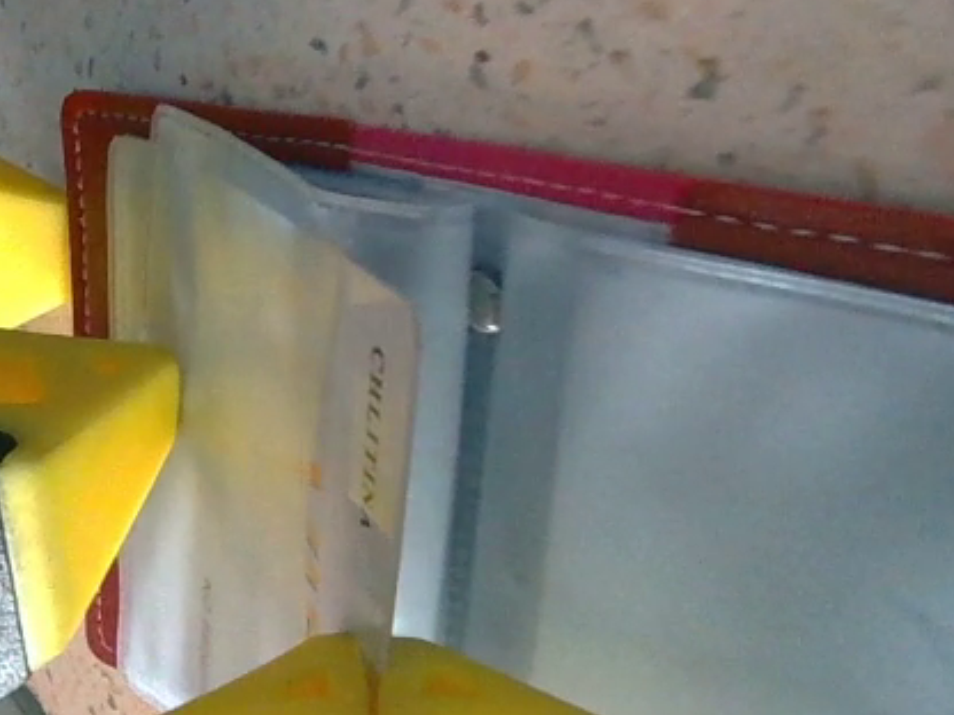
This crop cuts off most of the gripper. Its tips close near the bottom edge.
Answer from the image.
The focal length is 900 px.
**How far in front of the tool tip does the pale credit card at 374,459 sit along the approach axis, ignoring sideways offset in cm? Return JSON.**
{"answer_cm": 1.0}

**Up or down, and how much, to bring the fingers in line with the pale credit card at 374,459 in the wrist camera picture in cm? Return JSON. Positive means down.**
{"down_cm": -2.2}

